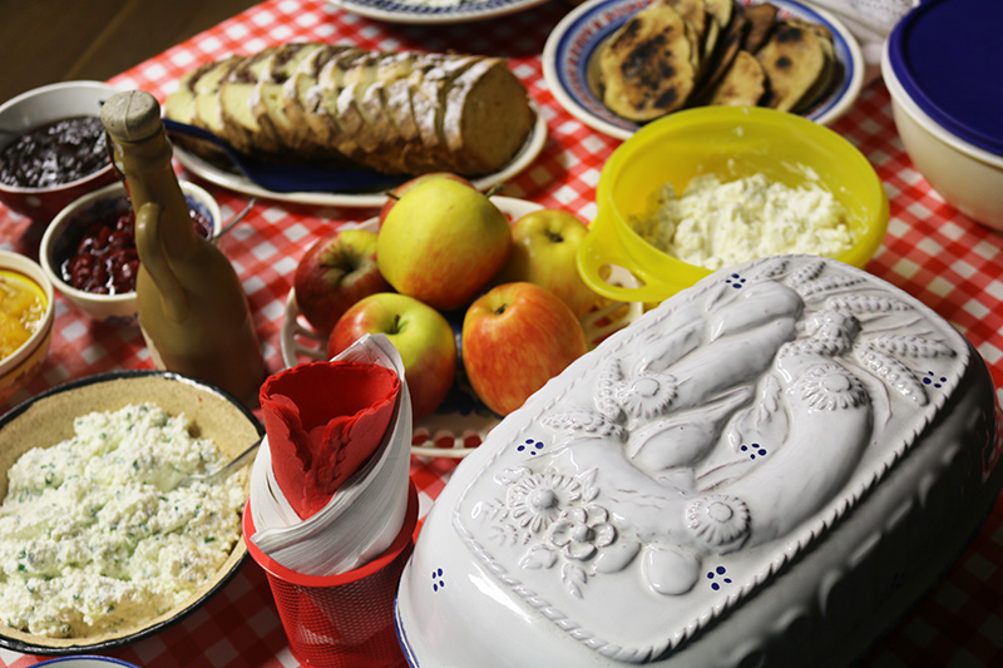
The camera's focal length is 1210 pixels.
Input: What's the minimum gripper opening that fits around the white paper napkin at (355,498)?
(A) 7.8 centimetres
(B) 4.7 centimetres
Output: A
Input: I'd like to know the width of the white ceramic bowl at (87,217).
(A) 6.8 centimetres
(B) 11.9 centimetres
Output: B
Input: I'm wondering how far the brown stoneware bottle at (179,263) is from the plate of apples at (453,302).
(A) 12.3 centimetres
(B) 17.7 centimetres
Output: B
